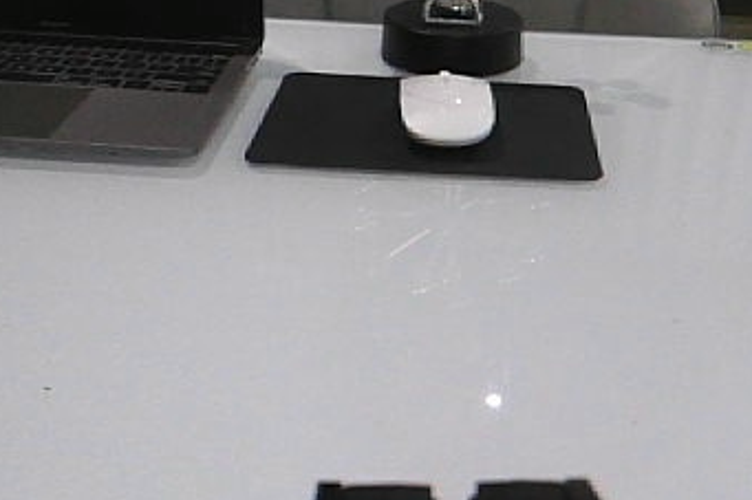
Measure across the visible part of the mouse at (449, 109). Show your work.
Actual size ≈ 5.6 cm
Edges: (400, 109), (492, 109)
Size in pixels = 492 − 400 = 92 px
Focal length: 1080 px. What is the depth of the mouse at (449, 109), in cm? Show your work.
Depth = focal length × actual size ÷ size in pixels = 1080 × 5.6 ÷ 92 = 65.7 cm
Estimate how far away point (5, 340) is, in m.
0.453
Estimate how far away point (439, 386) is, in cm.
43.8
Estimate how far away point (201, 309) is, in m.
0.483
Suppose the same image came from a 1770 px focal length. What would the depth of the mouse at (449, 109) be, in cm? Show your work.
Depth = focal length × actual size ÷ size in pixels = 1770 × 5.6 ÷ 92 = 107.7 cm
